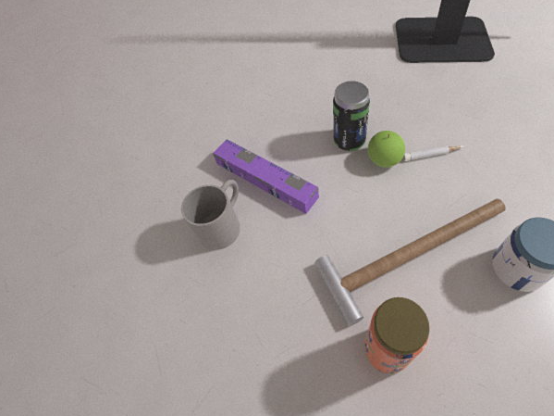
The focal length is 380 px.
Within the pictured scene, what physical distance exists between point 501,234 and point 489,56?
459 millimetres

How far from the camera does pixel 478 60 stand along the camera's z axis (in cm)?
82.1

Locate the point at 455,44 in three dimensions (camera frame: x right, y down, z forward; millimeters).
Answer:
(426, -390, 850)

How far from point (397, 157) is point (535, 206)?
25.5 cm

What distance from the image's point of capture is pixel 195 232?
62.4cm

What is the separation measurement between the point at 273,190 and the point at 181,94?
0.370 m

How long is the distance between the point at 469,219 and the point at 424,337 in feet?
0.899

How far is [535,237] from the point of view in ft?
1.633

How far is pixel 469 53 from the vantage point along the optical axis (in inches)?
32.68

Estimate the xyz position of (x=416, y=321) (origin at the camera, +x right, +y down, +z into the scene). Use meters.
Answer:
(0.160, 0.130, 0.428)

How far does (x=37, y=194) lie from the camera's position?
78.3cm

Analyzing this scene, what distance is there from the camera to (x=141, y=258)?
68.0 centimetres

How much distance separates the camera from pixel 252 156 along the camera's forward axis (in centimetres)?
71.8

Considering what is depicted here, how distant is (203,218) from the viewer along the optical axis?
0.694 meters

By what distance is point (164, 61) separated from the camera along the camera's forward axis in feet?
3.133

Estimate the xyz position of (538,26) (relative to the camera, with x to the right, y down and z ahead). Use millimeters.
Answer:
(652, -453, 865)
